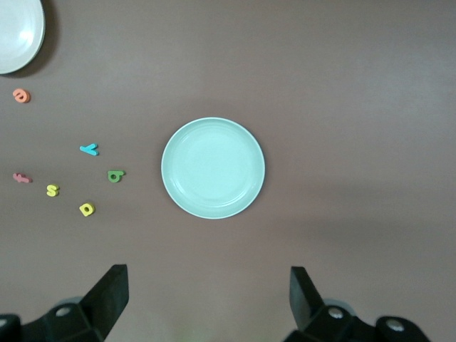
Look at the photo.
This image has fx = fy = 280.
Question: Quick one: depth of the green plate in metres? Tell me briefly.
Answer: The distance from the camera to the green plate is 0.547 m.

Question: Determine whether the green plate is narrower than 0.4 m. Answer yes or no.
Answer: Yes.

